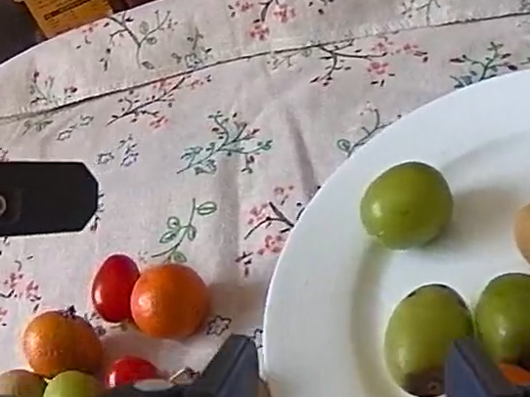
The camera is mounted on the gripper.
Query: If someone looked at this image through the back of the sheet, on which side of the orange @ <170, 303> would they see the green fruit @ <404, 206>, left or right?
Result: Left.
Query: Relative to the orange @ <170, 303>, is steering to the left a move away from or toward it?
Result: Toward.
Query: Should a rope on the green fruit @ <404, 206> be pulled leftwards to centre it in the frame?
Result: Yes.
